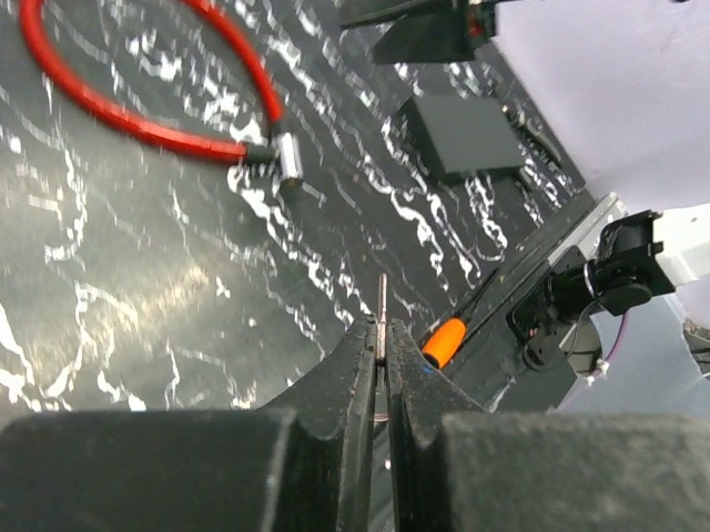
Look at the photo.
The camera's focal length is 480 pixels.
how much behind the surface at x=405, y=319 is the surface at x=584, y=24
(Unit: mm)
219 mm.

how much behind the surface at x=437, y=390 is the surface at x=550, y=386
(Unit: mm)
437 mm.

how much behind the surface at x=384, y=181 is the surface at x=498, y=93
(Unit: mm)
184 mm.

